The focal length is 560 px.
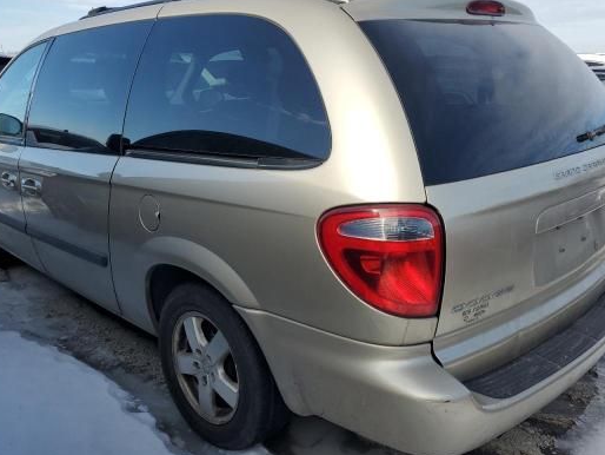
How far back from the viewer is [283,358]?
6.22 ft

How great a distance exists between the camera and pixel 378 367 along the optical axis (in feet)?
5.44

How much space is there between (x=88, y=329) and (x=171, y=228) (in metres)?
1.51

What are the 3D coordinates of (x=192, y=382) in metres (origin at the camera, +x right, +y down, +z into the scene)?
(-0.48, 0.67, 2.43)

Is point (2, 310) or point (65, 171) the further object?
point (2, 310)

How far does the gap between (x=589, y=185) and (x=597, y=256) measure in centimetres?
41

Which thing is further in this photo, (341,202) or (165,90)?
(165,90)

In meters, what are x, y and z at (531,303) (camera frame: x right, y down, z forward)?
(0.80, 0.26, 1.99)

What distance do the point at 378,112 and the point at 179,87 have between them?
3.22ft

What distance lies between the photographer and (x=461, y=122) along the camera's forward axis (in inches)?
71.1

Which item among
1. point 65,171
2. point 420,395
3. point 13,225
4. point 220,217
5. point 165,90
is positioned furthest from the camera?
point 13,225

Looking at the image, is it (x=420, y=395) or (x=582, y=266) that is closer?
(x=420, y=395)

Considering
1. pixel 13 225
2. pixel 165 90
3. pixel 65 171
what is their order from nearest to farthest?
pixel 165 90, pixel 65 171, pixel 13 225

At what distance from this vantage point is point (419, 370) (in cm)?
165

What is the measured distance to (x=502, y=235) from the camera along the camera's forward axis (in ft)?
5.78

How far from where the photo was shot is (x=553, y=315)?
2.07m

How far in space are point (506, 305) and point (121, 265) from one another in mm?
1630

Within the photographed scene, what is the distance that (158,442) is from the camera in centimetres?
231

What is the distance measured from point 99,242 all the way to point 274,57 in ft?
4.22

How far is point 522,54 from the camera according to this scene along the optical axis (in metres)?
2.19

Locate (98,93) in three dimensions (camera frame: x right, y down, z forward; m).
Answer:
(-0.99, -0.64, 2.68)

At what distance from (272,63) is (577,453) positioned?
194 centimetres

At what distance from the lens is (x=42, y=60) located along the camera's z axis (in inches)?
128
